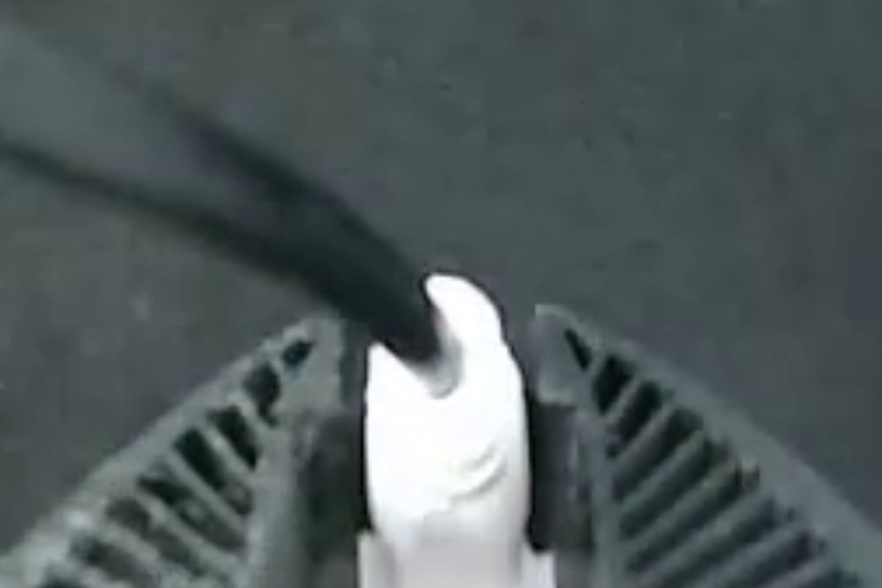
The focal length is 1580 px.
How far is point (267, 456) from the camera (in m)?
0.11
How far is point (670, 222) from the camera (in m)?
0.26
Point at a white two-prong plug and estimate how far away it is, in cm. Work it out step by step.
Position in the image: (453, 516)
Endpoints: (365, 477), (530, 477)
Apparent span = 530 - 365 = 165 px
Physical span ≈ 1.2 cm
Distance from the camera = focal length * physical span / apparent span = 1580 * 1.2 / 165 = 11.5 cm
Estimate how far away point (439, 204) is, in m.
0.26
